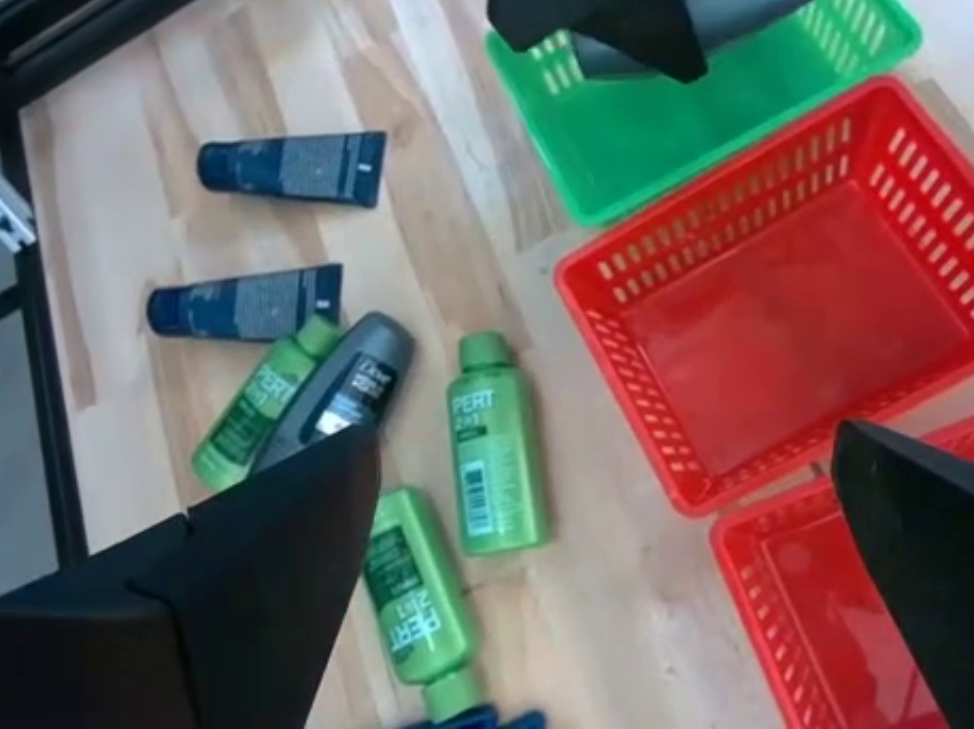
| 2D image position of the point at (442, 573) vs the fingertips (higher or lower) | lower |
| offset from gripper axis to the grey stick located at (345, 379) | left 10.8 centimeters / down 7.2 centimeters |
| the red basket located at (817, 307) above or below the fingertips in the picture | above |
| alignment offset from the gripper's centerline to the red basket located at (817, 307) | right 10.3 centimeters / down 3.6 centimeters |
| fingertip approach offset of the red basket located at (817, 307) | 19.4 centimeters |
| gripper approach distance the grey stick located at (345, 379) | 19.8 centimeters |
